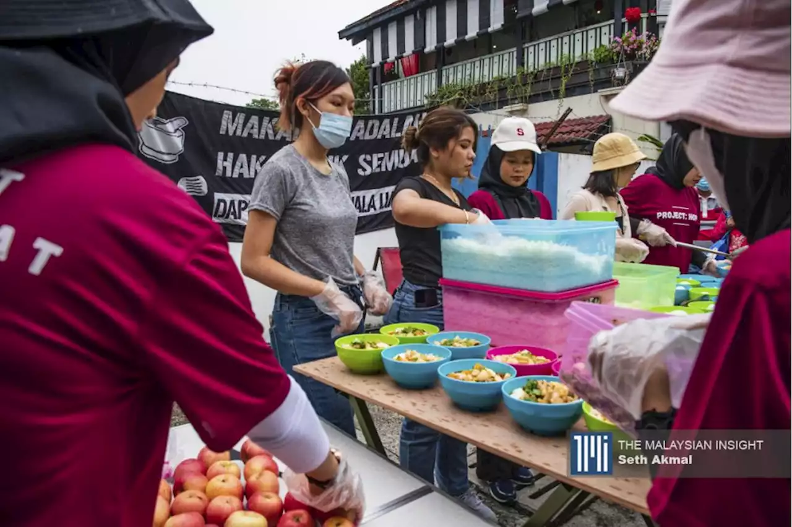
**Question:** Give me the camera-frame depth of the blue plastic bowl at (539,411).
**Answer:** approx. 156.2cm

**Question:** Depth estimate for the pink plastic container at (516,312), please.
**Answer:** approx. 205.3cm

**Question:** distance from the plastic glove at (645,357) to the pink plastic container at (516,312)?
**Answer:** approx. 89.2cm

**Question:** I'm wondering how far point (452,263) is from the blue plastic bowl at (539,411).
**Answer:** approx. 72.5cm

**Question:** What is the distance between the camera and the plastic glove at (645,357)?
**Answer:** approx. 116.3cm

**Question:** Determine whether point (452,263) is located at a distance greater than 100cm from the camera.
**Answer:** yes

